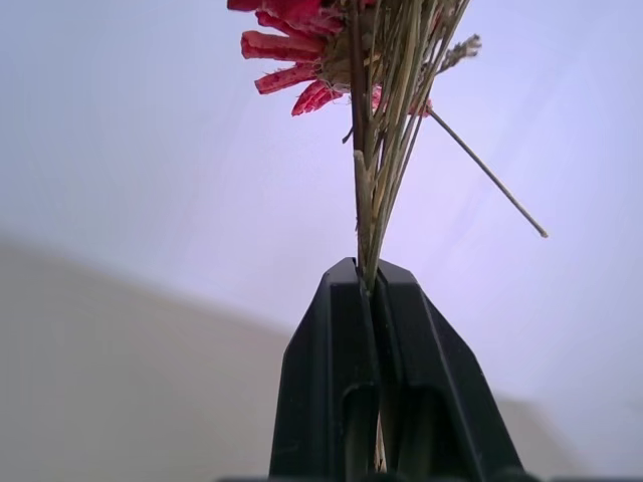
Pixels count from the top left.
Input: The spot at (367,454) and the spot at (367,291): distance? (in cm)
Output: Roughly 3.0 cm in a straight line.
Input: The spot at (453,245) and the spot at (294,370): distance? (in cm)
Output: Roughly 61.4 cm in a straight line.
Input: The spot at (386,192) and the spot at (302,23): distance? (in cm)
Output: Roughly 5.6 cm in a straight line.
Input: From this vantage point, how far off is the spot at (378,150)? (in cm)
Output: Maybe 8.6 cm.
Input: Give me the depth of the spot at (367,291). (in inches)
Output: Maybe 3.2 in.
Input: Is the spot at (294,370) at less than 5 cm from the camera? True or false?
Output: False
